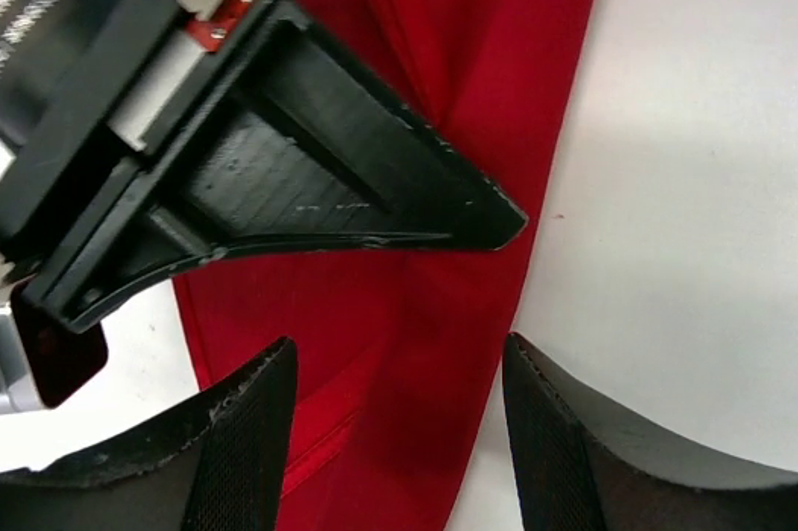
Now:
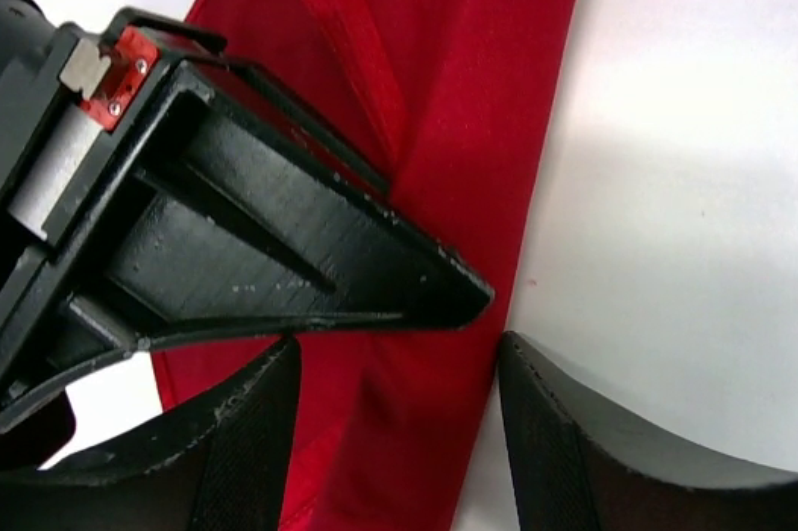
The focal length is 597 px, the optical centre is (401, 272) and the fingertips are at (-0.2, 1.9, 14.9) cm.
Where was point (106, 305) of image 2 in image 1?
[184, 217]
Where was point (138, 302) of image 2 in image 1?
[209, 218]
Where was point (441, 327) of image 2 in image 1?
[483, 248]
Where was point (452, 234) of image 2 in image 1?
[493, 169]
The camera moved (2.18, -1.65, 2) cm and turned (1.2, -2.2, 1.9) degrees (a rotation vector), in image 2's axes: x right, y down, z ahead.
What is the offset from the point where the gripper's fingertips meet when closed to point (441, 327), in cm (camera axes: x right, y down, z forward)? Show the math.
Same point in image 1: (483, 248)
Lens distortion: small
With the camera's turn undone = (483, 248) rotated by (-1.2, 2.2, -1.9) degrees = (506, 257)
Shift in y = 257 - 327 = -70 px
Pixels from centre = 257 - 272 = -15 px
Depth = (focal length * move down - pixels from centre * move ahead) / shift = (597 * (-1.65) - (-15) * 2) / (-70) = (-985.05 - (-30)) / (-70) = -955.05 / (-70) = 13.6 cm
Right of the camera = (x - centre x) * depth / focal length = (441 - 401) * 13.6 / 597 = 0.9 cm
Down from the camera = (y - centre y) * depth / focal length = (327 - 272) * 13.6 / 597 = 1.3 cm
From the fingertips = (right, down, depth) - fingertips = (0.9, 1.3, 13.6) - (-0.2, 1.9, 14.9) = (1.1, -0.6, -1.3) cm
Is that point where the fingertips would close? maybe
